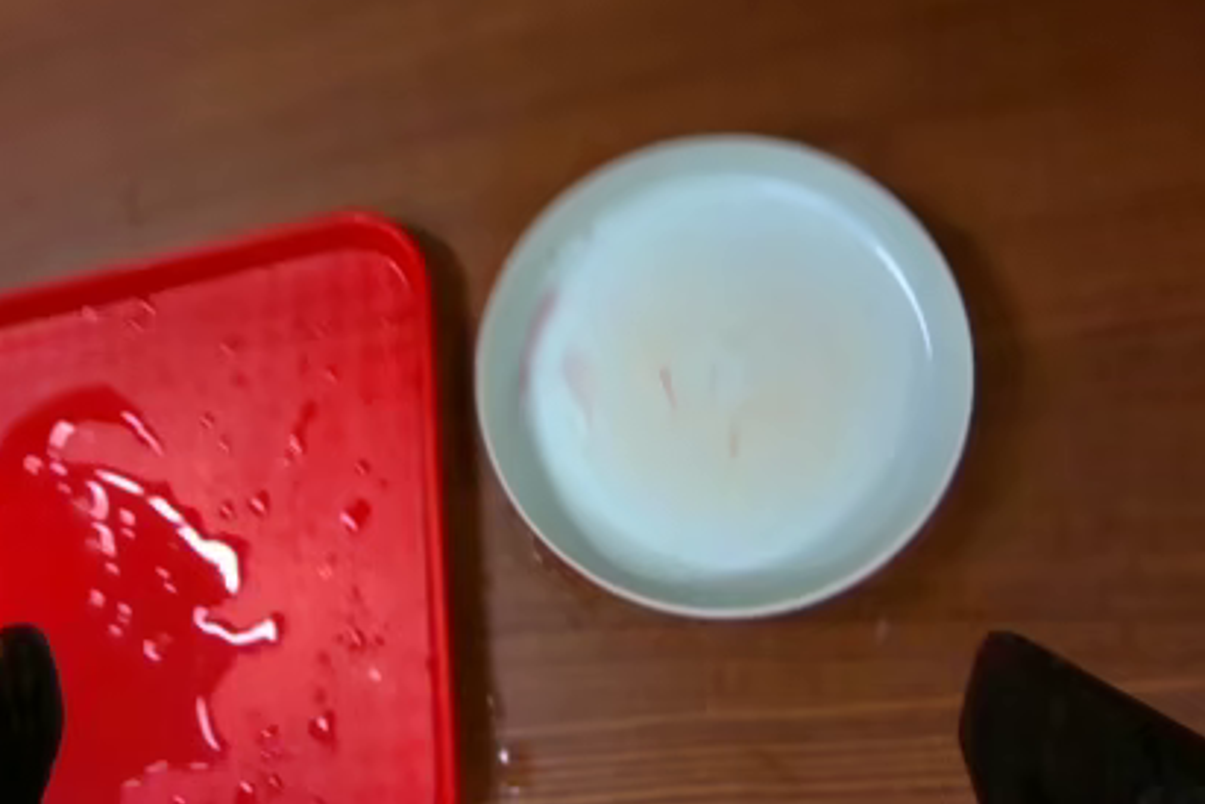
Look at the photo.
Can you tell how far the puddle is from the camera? 44.9 centimetres.
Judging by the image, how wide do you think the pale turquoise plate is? 18.7 centimetres.
